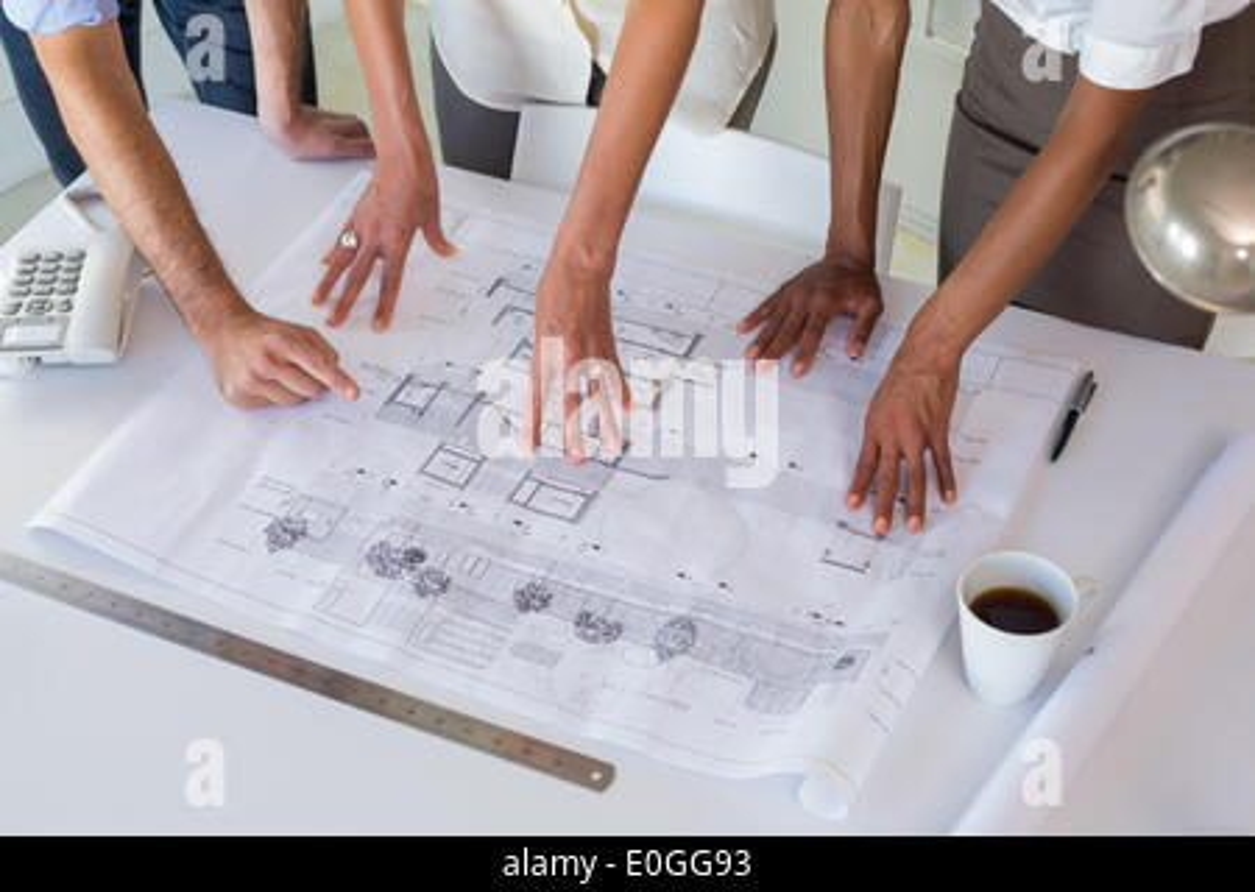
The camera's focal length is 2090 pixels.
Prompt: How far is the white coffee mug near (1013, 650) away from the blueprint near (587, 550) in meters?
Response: 0.35

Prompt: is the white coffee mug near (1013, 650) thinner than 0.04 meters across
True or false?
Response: false

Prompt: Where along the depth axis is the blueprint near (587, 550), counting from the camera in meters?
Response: 1.64

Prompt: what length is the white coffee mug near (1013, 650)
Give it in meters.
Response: 0.11

